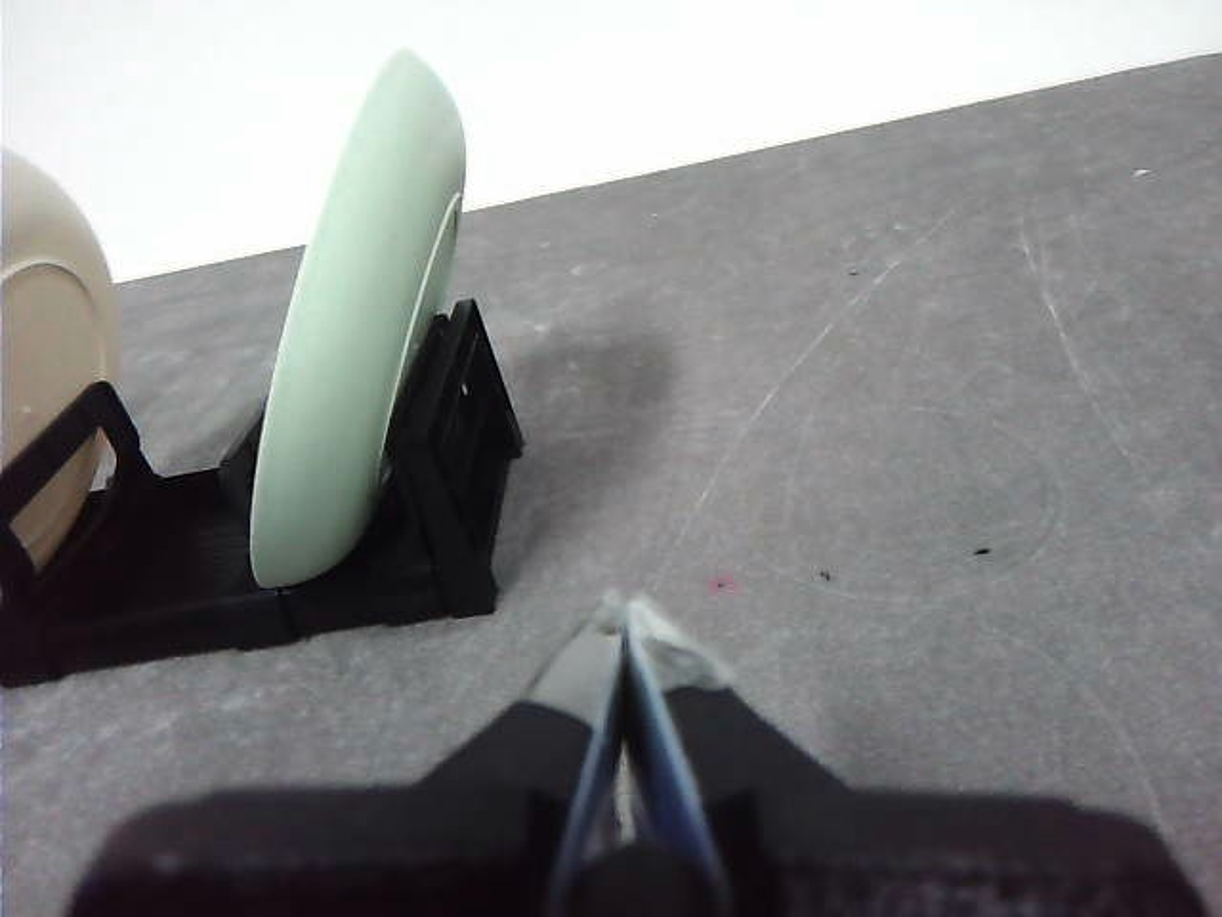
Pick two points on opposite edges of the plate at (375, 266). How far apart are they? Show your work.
Actual size ≈ 17.3 cm
Edges: (268, 584), (441, 84)
Size in pixels = sqrt((441 - 268)^2 + (584 - 84)^2) = 529 px
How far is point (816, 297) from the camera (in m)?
0.48
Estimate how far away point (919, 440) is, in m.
0.35
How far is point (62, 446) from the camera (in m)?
0.36
